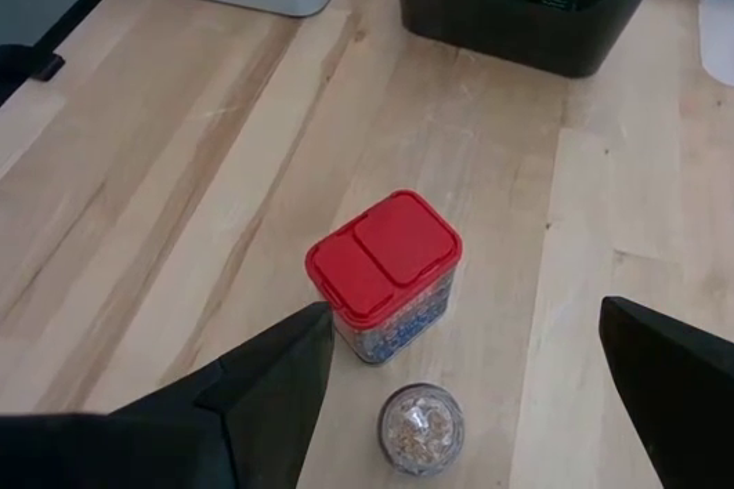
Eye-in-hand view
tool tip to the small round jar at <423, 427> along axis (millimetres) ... 55
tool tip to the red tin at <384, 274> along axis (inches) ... 3.3
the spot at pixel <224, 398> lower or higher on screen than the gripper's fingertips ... lower
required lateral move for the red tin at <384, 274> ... left
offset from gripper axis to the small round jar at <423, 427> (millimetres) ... left by 9, down by 86
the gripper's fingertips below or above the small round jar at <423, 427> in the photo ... above
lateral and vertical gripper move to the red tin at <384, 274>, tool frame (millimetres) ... left by 26, down by 27
